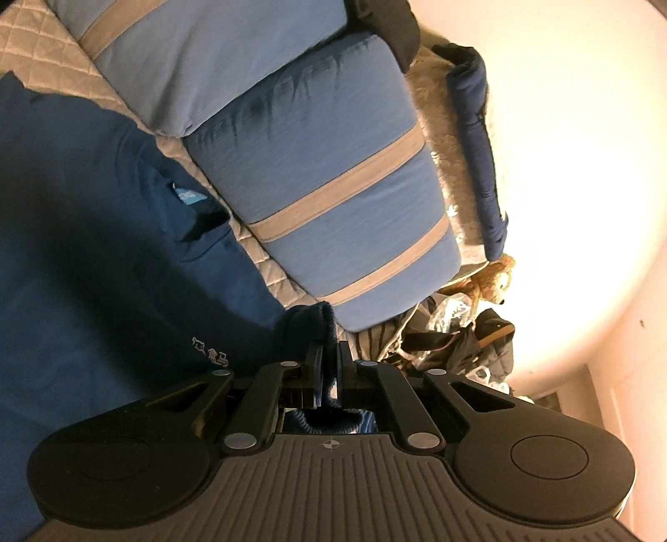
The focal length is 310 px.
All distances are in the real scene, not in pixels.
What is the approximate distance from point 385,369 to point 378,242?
45.5 centimetres

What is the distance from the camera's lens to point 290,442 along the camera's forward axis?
0.06 meters

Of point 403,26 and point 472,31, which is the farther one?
point 472,31

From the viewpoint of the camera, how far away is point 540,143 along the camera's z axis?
2.381ft

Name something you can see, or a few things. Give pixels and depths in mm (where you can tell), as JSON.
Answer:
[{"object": "blue sweatshirt", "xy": [104, 250], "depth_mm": 215}, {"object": "striped cushion", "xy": [334, 175], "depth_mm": 429}, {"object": "quilted bed", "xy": [38, 54]}]

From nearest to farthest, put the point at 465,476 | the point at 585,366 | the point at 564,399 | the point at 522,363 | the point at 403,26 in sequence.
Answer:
the point at 465,476
the point at 403,26
the point at 522,363
the point at 585,366
the point at 564,399

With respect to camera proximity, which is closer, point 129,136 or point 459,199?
point 129,136

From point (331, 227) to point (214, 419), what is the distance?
0.44m

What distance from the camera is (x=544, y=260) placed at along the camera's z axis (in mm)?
1156

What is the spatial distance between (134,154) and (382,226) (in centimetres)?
39.3

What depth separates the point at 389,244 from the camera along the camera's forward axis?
55.1 cm

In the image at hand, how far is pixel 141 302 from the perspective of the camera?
0.24 m

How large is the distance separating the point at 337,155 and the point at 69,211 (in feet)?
1.11

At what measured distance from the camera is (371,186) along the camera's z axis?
18.13 inches

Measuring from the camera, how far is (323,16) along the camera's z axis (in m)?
0.29

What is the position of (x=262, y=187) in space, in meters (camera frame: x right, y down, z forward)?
(-0.097, -0.126, 0.413)

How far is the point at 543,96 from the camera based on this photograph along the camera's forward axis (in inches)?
23.80

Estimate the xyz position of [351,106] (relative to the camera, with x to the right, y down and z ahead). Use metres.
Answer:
(0.027, -0.230, 0.369)
